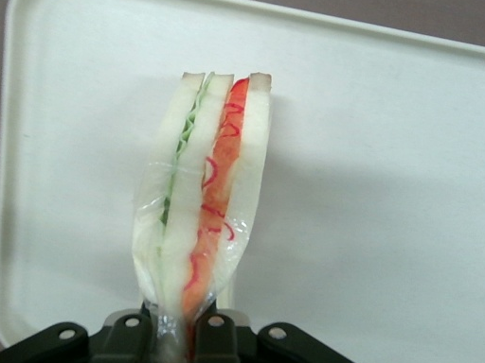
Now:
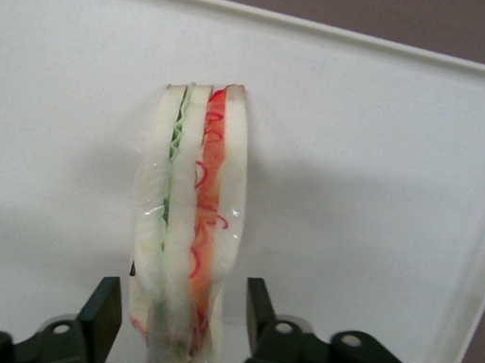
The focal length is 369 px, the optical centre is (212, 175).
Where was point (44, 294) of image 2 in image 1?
[129, 292]
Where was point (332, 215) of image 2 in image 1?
[408, 213]
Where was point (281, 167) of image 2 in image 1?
[358, 168]
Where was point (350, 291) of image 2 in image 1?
[427, 288]
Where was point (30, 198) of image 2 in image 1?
[117, 202]
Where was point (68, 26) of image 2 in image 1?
[155, 40]
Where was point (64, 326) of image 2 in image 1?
on the gripper
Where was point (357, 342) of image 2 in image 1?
on the gripper
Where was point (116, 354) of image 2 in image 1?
hidden
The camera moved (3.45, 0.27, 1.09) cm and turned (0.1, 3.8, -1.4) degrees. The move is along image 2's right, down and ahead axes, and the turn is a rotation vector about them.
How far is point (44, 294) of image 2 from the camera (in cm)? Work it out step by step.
In image 1: (129, 292)
Lens distortion: small
Without the rotation = (129, 292) rotated by (-0.1, -3.8, 1.4) degrees = (100, 292)
Shift in x = 100 - 44 = 56 px
Pixels from centre = 100 - 212 = -112 px
Depth = (focal length × move right - pixels from centre × move ahead) / shift = (369 × 3.45 - (-112) × 1.09) / 56 = (1273.05 - (-122.08)) / 56 = 1395.13 / 56 = 24.9 cm
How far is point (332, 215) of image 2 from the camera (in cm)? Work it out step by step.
In image 1: (408, 213)
Lens distortion: small
Without the rotation = (408, 213) rotated by (-0.1, -3.8, 1.4) degrees = (377, 217)
Shift in x = 377 - 332 = 45 px
Pixels from centre = 377 - 212 = 165 px
Depth = (focal length × move right - pixels from centre × move ahead) / shift = (369 × 3.45 - 165 × 1.09) / 45 = (1273.05 - 179.85) / 45 = 1093.2 / 45 = 24.3 cm
